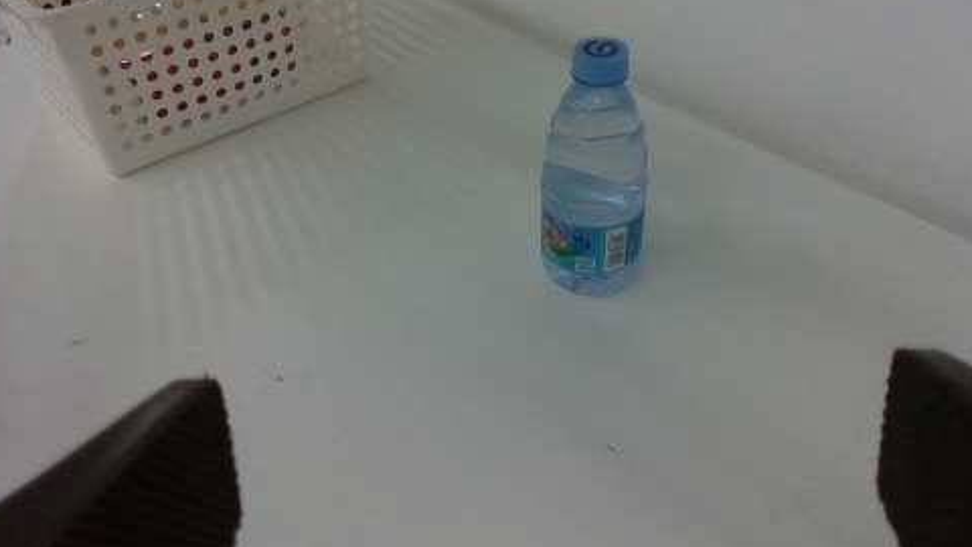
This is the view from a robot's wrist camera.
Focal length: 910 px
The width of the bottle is 6.1 centimetres.
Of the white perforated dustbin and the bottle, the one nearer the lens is the bottle.
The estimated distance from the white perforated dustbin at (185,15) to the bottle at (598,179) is 33.8 centimetres.
